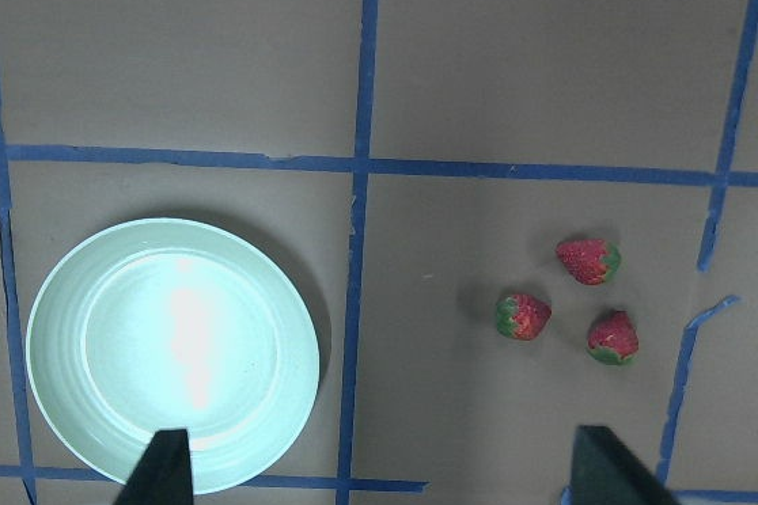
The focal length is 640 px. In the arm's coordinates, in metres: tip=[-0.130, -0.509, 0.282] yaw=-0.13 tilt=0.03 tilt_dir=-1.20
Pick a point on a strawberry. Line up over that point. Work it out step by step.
Strawberry: at (592, 259)
Going straight down, the gripper lands at: (353, 252)
Error right in the picture ≈ 0.152 m
Error up in the picture ≈ -0.002 m
Picture right, in the arm's axes = (cos(yaw), sin(yaw)) = (cos(-0.13), sin(-0.13)) = (0.992, -0.130)
Picture up, in the arm's axes = (-sin(yaw), cos(yaw)) = (0.130, 0.992)
Move = error right × picture right + error up × picture up = 0.152 × (0.992, -0.130) + (-0.002) × (0.130, 0.992) = (0.151, -0.022) m
Target = tip + move = (-0.130, -0.509) + (0.151, -0.022) = (0.021, -0.531) m
Length of the move = √(0.151² + (-0.022)²) = 0.153 m
Already lined up (within 0.02 m)? 0.153 ≥ 0.02, so no
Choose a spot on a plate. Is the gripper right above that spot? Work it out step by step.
Plate: at (167, 325)
Going straight down, the gripper lands at: (353, 252)
Error right in the picture ≈ -0.130 m
Error up in the picture ≈ -0.047 m
Picture right, in the arm's axes = (cos(yaw), sin(yaw)) = (cos(-0.13), sin(-0.13)) = (0.992, -0.130)
Picture up, in the arm's axes = (-sin(yaw), cos(yaw)) = (0.130, 0.992)
Move = error right × picture right + error up × picture up = -0.130 × (0.992, -0.130) + (-0.047) × (0.130, 0.992) = (-0.135, -0.030) m
Target = tip + move = (-0.130, -0.509) + (-0.135, -0.030) = (-0.265, -0.539) m
Length of the move = √((-0.135)² + (-0.030)²) = 0.138 m
Lined up (within 0.02 m)? 0.138 ≥ 0.02, so no
